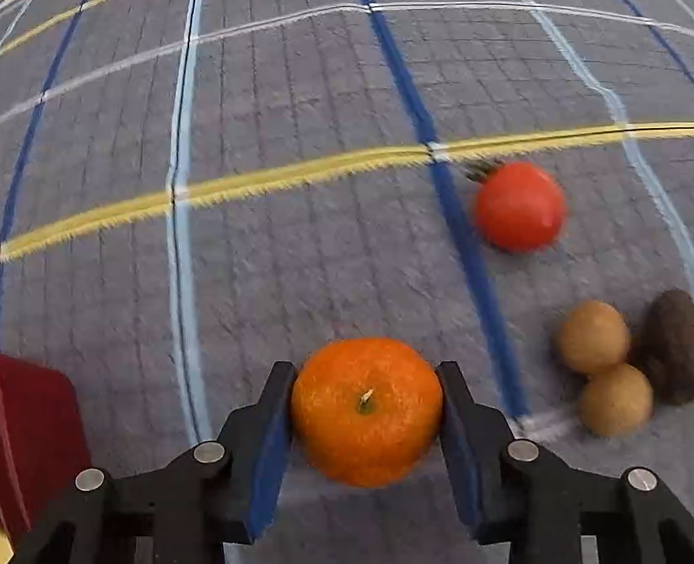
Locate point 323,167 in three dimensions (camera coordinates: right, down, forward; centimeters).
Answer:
(-0.9, -4.4, 15.5)

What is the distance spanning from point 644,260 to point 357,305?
0.119 m

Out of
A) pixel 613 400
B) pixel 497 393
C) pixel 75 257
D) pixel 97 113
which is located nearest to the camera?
pixel 613 400

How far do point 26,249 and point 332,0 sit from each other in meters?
0.208

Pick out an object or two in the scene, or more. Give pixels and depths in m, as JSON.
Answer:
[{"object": "red tin", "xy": [35, 417], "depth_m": 0.100}]

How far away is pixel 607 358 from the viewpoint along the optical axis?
10.8 centimetres

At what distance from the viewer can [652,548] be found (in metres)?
0.043

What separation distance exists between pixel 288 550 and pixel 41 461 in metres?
0.083

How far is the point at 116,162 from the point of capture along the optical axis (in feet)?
0.532

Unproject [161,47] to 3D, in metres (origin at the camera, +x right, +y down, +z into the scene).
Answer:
(-0.107, -0.131, 0.190)

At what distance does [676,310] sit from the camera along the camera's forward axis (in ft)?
0.334

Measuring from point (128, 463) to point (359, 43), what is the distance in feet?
0.681

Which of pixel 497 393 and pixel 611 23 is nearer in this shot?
pixel 497 393

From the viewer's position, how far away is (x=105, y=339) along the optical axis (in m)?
0.135

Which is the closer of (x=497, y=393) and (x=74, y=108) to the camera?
(x=497, y=393)

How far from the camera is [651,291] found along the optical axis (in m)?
0.133

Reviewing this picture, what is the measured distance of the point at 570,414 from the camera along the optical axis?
12.0cm

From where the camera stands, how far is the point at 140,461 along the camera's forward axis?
0.394 feet
